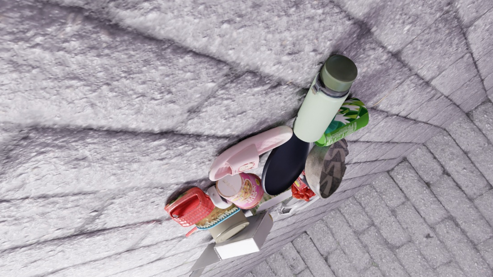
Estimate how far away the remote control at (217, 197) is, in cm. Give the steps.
Opposite edges: (208, 188), (227, 208)
True size parallel to the image plane ≈ 7.1 cm
Size in the image = √((227 - 208)² + (208 - 188)²) = 28 px
Focal length ≈ 410 px
Depth = focal length × true size / size in the image = 410 × 7.1 / 28 = 104.0 cm
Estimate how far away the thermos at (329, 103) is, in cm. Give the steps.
Opposite edges: (348, 57), (301, 140)
True size parallel to the image plane ≈ 20.0 cm
Size in the image = √((348 - 301)² + (140 - 57)²) = 95 px
Depth = focal length × true size / size in the image = 410 × 20.0 / 95 = 86.3 cm
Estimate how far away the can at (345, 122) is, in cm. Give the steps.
Opposite edges: (356, 98), (320, 146)
True size parallel to the image plane ≈ 15.4 cm
Size in the image = √((356 - 320)² + (146 - 98)²) = 60 px
Depth = focal length × true size / size in the image = 410 × 15.4 / 60 = 105.2 cm
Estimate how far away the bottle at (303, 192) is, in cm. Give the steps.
Opposite edges: (291, 188), (315, 195)
True size parallel to the image plane ≈ 8.4 cm
Size in the image = √((315 - 291)² + (195 - 188)²) = 25 px
Depth = focal length × true size / size in the image = 410 × 8.4 / 25 = 137.8 cm
